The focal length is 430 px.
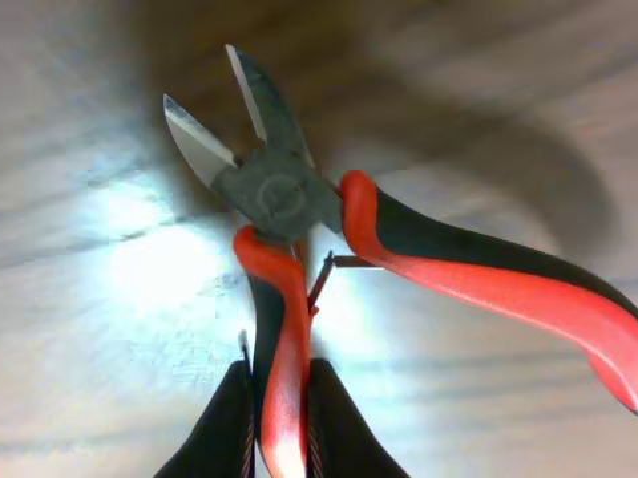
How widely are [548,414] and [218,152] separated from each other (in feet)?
0.439

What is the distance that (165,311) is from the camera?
0.106 metres

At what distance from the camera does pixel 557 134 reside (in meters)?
0.093

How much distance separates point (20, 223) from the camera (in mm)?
88

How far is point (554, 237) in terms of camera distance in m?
0.107

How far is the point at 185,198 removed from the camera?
9.0 cm

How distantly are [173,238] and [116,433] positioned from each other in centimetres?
7.7

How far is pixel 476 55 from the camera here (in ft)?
0.271

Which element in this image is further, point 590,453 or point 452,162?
point 590,453

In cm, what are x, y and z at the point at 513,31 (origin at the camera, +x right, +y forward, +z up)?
(3.5, 8.1, 3.8)

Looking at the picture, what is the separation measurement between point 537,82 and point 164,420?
13.1 centimetres

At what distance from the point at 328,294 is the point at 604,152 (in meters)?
0.067

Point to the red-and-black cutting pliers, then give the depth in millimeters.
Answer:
(293,211), 83 millimeters

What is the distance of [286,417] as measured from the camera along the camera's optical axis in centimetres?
8.1

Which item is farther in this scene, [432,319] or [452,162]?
[432,319]

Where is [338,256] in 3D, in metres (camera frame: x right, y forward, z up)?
(0.004, 0.102, -0.004)

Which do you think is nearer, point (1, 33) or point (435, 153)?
point (1, 33)

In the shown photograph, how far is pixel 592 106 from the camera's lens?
0.091m
